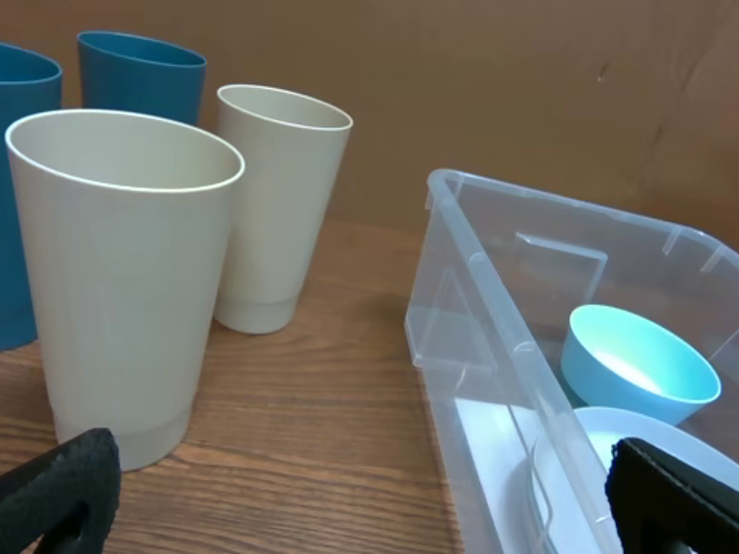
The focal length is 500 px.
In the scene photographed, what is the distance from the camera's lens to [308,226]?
1.151ft

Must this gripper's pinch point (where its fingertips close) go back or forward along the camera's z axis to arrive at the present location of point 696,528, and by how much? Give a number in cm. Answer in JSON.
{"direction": "back", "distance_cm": 2.3}

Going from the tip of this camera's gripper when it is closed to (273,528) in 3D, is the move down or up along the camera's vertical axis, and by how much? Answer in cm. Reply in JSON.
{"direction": "down", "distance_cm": 9.6}

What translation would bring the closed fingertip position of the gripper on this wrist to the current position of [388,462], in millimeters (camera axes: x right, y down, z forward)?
(13, 82, 216)

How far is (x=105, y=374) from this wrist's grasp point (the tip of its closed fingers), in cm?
17.5

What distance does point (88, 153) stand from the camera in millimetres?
232

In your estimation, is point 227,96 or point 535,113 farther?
point 535,113

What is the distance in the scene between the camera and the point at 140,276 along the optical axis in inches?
7.80

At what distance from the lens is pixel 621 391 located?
0.358m

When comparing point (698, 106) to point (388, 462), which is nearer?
point (388, 462)

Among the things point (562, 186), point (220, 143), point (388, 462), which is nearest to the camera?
point (220, 143)

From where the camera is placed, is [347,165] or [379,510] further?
[347,165]

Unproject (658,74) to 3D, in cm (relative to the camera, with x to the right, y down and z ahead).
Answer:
(32.2, -22.6, 55.5)

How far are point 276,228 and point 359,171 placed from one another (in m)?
0.283

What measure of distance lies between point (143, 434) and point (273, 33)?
16.83 inches

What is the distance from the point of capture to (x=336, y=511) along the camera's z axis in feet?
0.894

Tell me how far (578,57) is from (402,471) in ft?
1.565

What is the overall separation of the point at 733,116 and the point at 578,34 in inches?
8.69

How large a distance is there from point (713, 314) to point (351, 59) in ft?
1.388

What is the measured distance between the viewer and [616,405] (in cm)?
36.5

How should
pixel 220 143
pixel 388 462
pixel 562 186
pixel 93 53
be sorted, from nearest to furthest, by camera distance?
pixel 220 143, pixel 388 462, pixel 93 53, pixel 562 186

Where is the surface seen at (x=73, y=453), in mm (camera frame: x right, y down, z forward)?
(-48, 29, 81)

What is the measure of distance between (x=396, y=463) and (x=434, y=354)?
0.080 m

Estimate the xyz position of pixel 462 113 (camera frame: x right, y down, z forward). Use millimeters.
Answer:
(105, -186, 567)

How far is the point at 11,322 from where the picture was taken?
30.2 cm

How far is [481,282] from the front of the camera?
256 mm

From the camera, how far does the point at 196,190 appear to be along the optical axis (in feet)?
0.621
